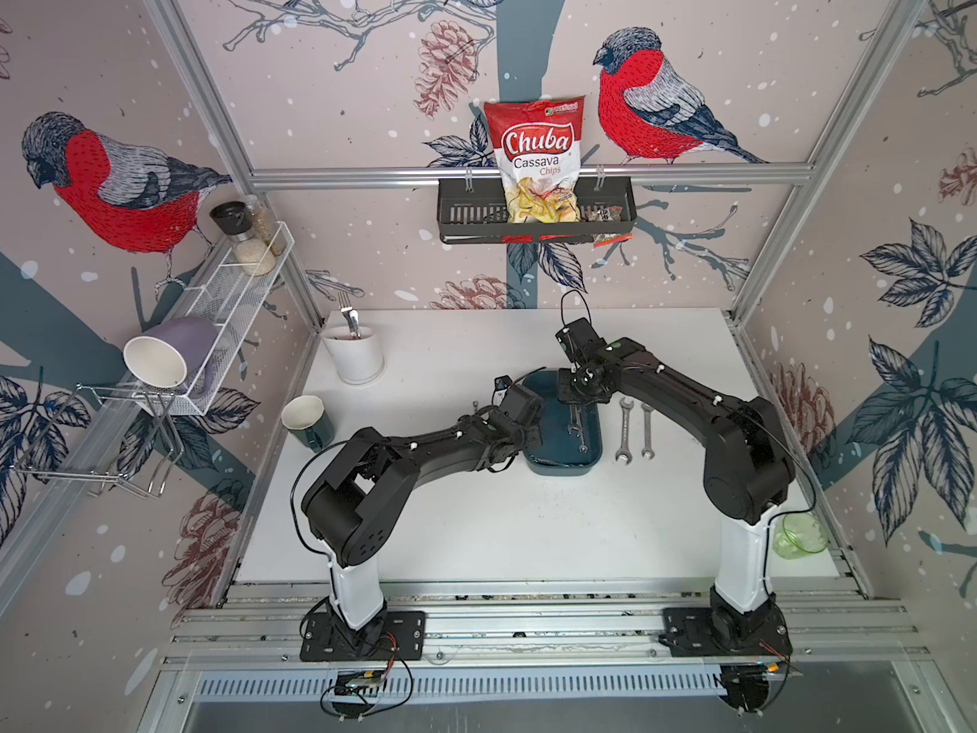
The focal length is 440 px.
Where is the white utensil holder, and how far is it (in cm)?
(358, 361), 102.9 cm
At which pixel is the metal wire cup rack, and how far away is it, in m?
(127, 439), 0.675 m
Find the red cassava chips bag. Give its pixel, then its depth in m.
(536, 143), 0.815 m
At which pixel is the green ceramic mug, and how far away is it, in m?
(303, 414), 0.950 m
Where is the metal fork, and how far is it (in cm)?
(350, 313), 107.7 cm
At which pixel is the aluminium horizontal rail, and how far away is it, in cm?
(798, 176), 95.2 cm
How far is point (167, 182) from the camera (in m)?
0.762
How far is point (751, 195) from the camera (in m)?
1.023
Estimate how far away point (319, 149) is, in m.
0.920
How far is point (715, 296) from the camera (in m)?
1.237
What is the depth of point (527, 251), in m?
1.152
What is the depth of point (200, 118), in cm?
83.1
